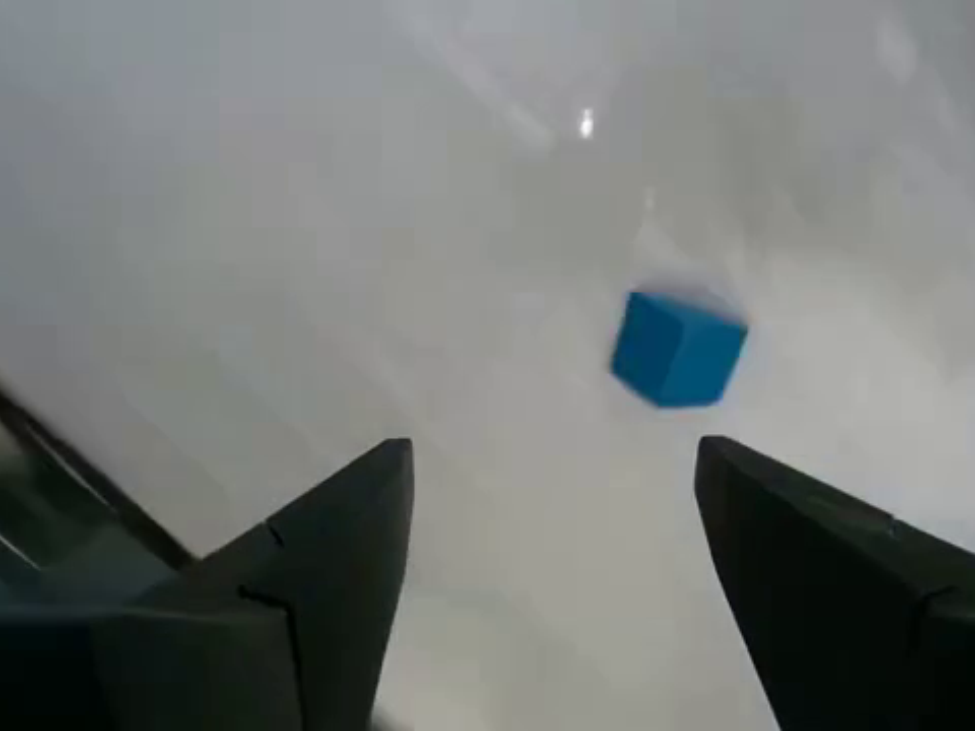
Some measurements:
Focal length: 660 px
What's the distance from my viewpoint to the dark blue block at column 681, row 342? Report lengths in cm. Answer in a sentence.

Along the camera's viewing axis, the dark blue block at column 681, row 342 is 21.0 cm out.

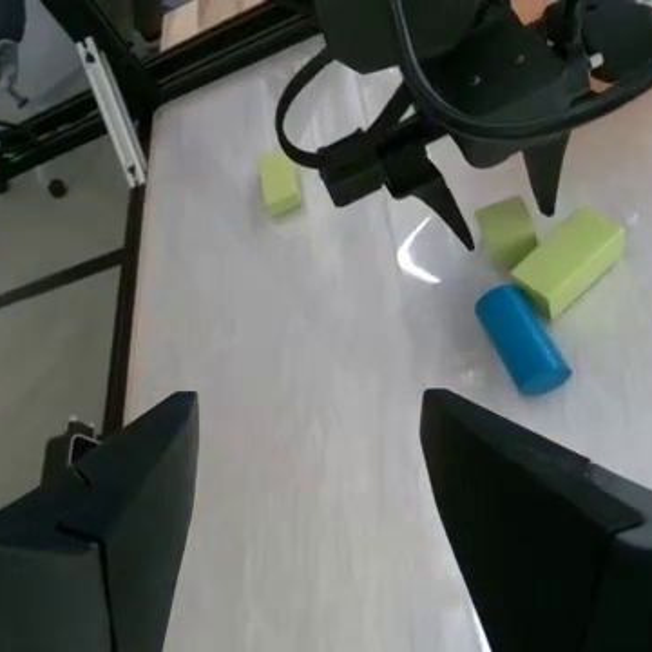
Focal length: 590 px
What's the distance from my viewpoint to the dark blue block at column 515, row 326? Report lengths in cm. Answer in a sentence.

Along the camera's viewing axis, the dark blue block at column 515, row 326 is 33.8 cm out.

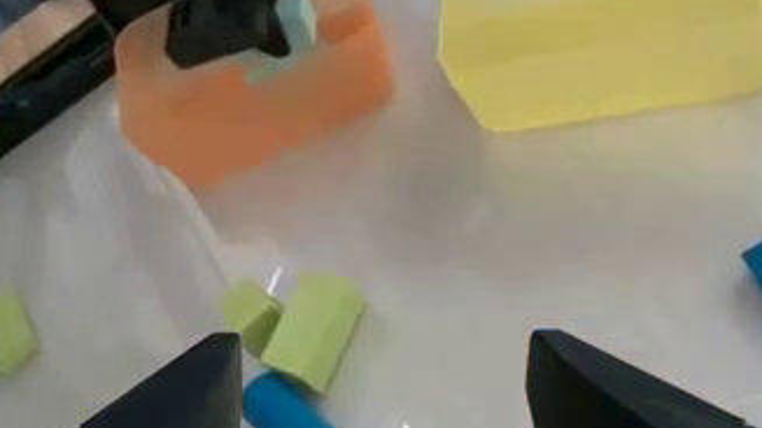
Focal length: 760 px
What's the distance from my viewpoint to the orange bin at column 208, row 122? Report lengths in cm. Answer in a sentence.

Along the camera's viewing axis, the orange bin at column 208, row 122 is 49.0 cm out.

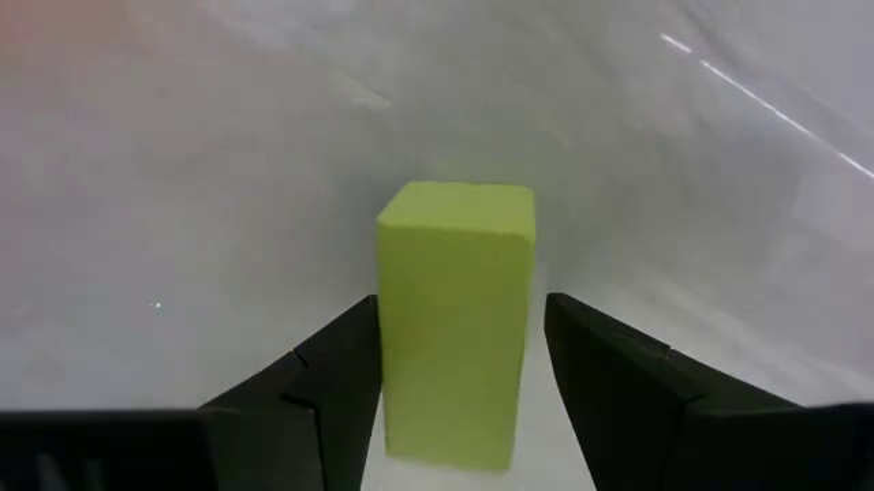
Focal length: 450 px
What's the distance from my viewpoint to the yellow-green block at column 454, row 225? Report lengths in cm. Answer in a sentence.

Along the camera's viewing axis, the yellow-green block at column 454, row 225 is 8.6 cm out.

